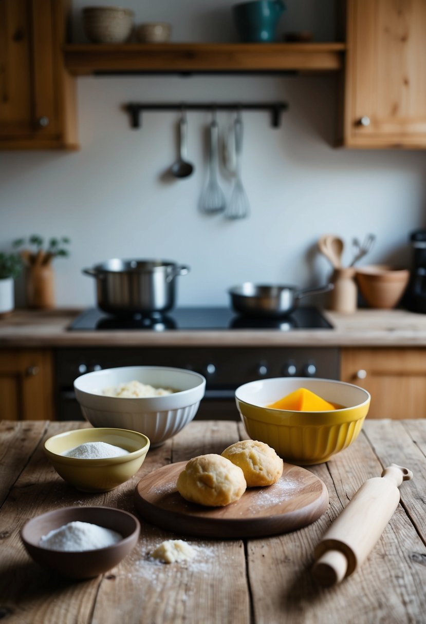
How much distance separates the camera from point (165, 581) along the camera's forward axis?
2.65 ft

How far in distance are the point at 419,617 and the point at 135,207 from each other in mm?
2354

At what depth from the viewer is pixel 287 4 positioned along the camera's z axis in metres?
2.73

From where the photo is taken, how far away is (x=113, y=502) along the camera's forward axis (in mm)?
1034

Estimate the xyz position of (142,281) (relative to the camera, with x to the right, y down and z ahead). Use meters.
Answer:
(-0.27, -0.11, 2.45)

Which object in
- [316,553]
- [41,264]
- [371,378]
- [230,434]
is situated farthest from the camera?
[41,264]

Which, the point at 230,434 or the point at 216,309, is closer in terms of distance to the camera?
the point at 230,434

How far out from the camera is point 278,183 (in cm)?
286

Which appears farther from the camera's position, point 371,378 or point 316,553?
point 371,378

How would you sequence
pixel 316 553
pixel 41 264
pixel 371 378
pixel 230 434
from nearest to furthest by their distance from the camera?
1. pixel 316 553
2. pixel 230 434
3. pixel 371 378
4. pixel 41 264

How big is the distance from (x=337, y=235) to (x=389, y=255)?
258 millimetres

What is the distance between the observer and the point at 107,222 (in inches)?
114

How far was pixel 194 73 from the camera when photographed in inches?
108

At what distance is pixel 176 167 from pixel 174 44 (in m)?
0.53

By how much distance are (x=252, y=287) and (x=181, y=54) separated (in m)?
0.96

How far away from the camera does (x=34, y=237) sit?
2.85 metres

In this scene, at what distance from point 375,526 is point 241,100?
2.26m

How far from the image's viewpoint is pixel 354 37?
248 centimetres

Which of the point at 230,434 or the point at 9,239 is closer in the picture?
the point at 230,434

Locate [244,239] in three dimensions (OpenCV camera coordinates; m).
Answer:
(0.14, -0.32, 2.89)

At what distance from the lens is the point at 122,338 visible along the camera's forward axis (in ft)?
7.58

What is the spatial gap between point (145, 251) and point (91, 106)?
663 millimetres

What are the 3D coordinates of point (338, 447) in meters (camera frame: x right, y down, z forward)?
(0.23, 0.24, 1.17)
